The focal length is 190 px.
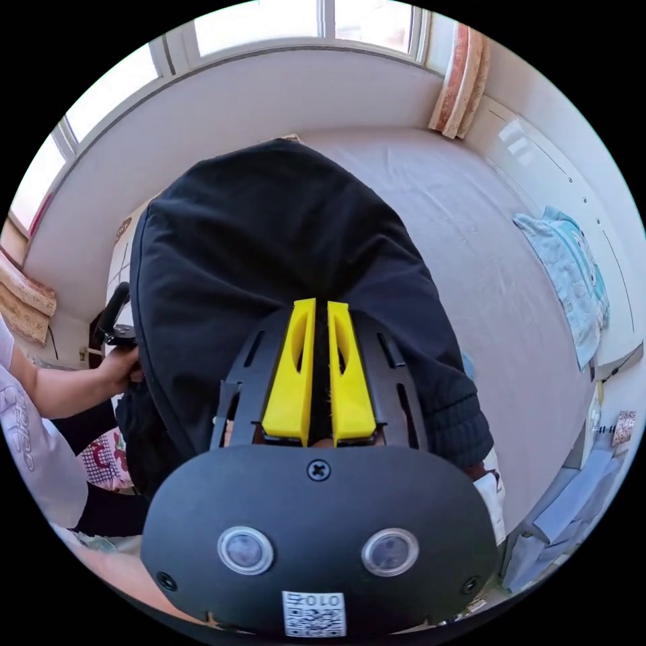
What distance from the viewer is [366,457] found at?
47mm

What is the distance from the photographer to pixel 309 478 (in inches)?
1.68

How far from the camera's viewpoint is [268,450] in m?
0.048

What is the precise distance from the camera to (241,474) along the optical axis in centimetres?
4.2

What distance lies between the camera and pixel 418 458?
1.79 inches

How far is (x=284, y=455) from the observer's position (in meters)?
0.047

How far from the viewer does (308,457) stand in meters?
0.047

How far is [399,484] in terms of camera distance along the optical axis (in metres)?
0.040
